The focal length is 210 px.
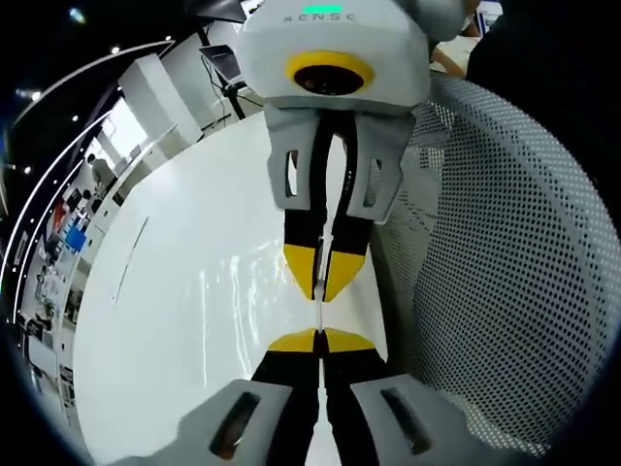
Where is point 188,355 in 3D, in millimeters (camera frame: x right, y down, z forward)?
(-166, 158, 193)

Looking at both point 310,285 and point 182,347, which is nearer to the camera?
point 310,285

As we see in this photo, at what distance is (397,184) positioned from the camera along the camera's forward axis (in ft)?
0.349

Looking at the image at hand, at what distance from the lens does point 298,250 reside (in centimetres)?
13.5

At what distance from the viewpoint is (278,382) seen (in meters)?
0.059

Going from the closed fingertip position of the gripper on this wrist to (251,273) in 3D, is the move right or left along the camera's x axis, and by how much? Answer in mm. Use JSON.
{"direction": "left", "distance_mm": 78}

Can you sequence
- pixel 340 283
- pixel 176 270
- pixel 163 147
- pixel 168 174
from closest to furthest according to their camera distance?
pixel 340 283
pixel 176 270
pixel 168 174
pixel 163 147

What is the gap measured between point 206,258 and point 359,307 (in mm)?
235

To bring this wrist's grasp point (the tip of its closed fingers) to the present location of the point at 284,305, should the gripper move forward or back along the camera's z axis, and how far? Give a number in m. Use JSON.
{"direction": "forward", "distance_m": 0.082}

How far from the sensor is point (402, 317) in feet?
0.562

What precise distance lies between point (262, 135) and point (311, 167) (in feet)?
1.558

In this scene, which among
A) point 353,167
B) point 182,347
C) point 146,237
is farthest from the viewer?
point 146,237

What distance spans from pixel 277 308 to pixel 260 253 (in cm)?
7.9

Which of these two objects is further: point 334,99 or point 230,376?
point 230,376

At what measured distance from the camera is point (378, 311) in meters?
0.176

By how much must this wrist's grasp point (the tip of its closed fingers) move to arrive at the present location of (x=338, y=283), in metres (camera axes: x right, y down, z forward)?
(0.017, -0.016, 0.014)

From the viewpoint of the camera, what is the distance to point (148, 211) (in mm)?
501

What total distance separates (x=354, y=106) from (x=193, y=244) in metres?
0.338

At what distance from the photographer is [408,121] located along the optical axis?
88 mm

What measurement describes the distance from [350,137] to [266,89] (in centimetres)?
5.9

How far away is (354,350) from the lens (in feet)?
0.268

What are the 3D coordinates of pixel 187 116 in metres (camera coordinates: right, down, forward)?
(-2.514, -2.305, 2.935)

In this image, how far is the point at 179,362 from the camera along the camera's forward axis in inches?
7.42

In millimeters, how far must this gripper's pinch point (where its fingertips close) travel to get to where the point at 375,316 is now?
80

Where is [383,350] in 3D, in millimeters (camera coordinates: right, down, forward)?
(59, 103, 153)

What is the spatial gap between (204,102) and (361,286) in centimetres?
483.4

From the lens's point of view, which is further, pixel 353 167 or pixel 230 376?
pixel 230 376
